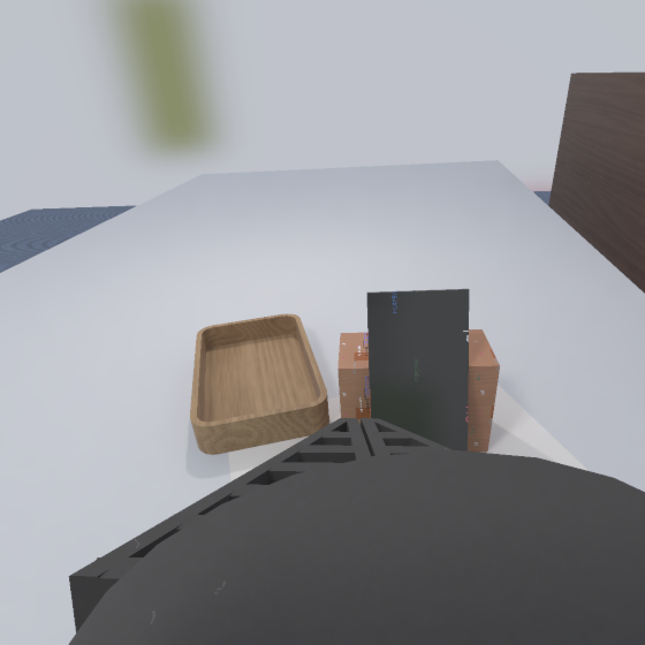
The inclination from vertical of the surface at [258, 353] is 90°.
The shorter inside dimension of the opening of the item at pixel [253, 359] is 11 cm.
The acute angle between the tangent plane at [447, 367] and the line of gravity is 19°.
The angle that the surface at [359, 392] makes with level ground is 90°.
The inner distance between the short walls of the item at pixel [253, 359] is 18 cm.
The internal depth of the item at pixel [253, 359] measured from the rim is 3 cm.
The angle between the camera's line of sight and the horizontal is 28°.
